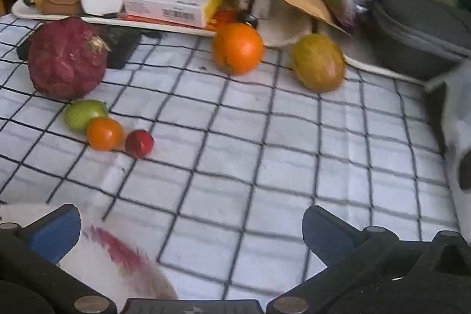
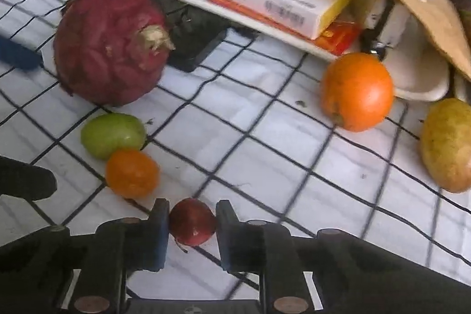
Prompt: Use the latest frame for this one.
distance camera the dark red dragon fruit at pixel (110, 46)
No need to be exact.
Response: 7 in.

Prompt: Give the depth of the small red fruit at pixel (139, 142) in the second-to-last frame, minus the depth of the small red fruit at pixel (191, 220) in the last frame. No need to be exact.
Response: 5 in.

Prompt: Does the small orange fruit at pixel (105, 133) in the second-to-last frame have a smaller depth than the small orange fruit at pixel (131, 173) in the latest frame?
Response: No.

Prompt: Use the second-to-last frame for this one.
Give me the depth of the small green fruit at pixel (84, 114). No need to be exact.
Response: 11 in.

